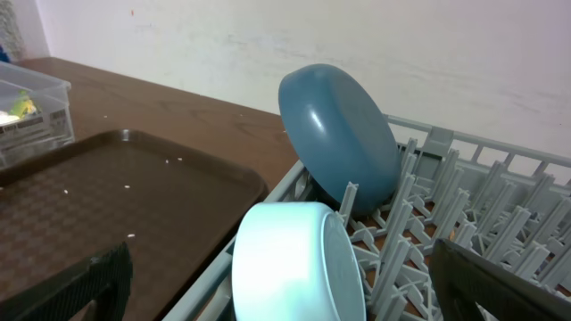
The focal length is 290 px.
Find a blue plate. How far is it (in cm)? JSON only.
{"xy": [340, 134], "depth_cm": 28.8}
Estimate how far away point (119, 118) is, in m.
0.56
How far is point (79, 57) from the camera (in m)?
0.83
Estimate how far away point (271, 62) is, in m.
0.61
